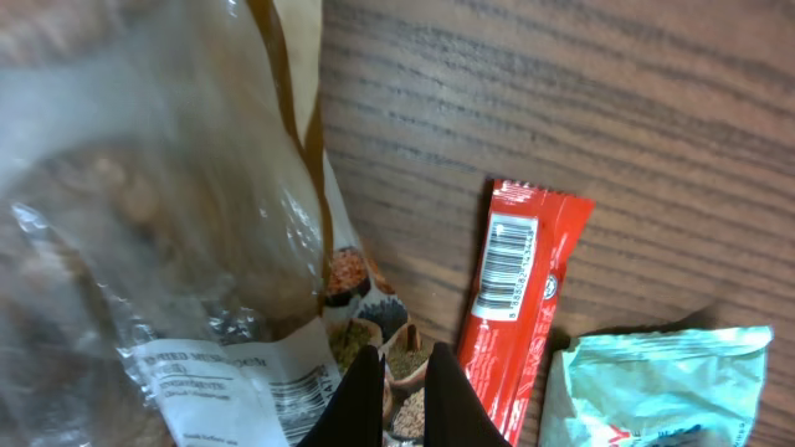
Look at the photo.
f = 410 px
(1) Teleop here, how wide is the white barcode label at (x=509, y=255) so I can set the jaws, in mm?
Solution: Close to 15 mm.
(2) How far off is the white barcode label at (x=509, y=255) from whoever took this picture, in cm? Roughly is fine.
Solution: Approximately 12 cm.
